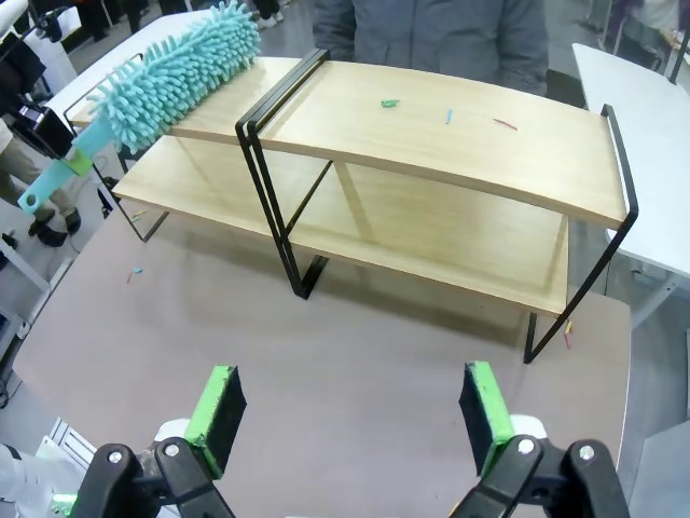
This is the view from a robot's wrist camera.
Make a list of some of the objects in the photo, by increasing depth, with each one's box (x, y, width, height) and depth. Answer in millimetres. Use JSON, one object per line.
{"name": "green paper scrap", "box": [63, 148, 30, 29], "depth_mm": 347}
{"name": "wooden shelf", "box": [261, 62, 365, 167], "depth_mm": 368}
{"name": "wooden shelf", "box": [71, 57, 228, 87], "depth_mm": 440}
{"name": "wooden shelf", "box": [115, 137, 453, 178], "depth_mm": 512}
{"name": "white table", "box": [14, 214, 617, 304], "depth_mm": 578}
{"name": "white table", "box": [574, 44, 116, 282], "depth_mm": 936}
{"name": "white table", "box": [46, 10, 164, 108], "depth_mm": 1720}

